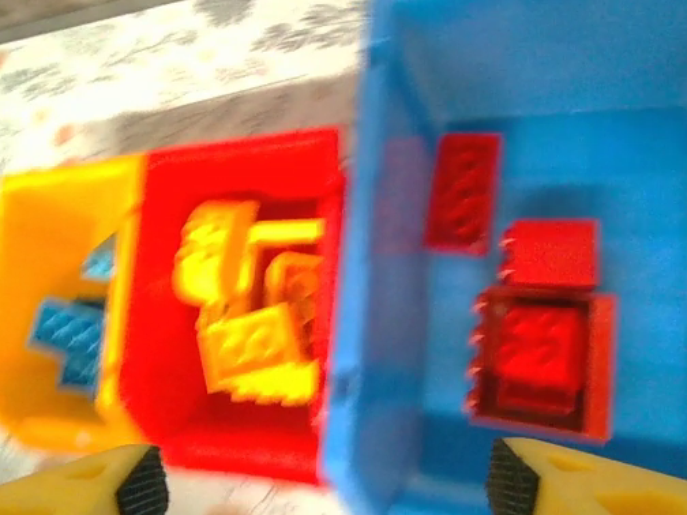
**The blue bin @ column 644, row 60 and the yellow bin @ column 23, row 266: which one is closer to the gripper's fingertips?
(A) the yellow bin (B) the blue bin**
B

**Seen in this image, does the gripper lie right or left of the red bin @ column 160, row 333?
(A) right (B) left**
A

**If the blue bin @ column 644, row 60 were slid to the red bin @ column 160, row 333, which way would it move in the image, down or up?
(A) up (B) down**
B

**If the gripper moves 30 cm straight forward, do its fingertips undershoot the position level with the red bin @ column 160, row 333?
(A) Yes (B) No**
B

